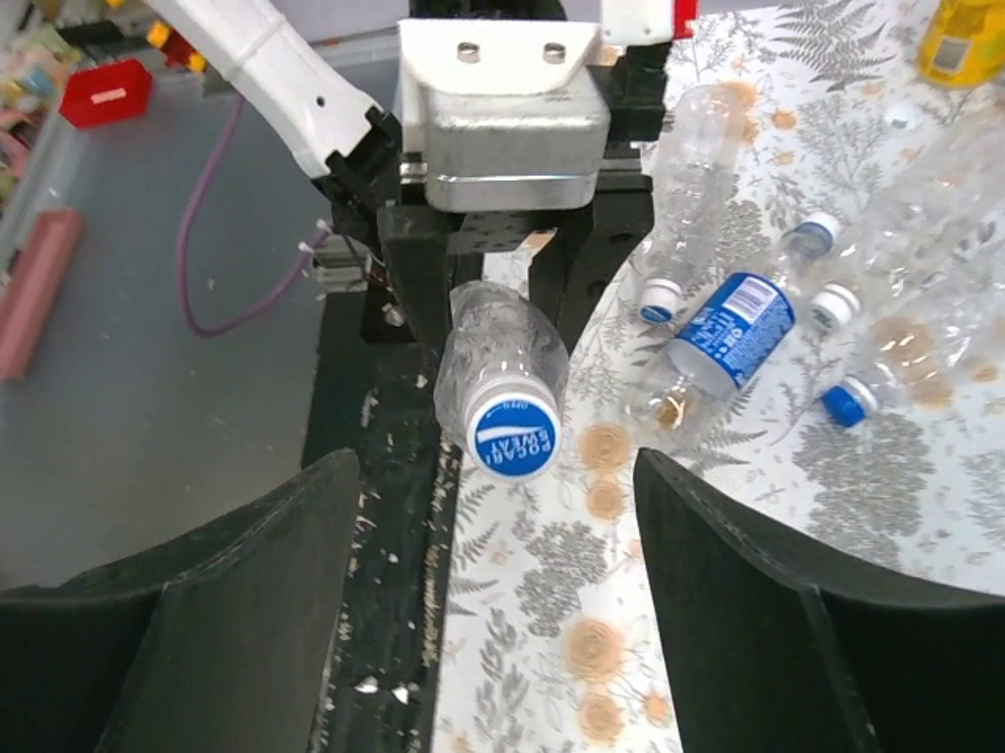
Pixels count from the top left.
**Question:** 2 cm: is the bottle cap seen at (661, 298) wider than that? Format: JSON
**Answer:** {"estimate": true}

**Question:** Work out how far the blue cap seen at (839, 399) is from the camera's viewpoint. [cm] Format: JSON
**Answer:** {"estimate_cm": 43.0}

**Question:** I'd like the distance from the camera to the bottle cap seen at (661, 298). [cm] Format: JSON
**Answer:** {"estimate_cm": 46.8}

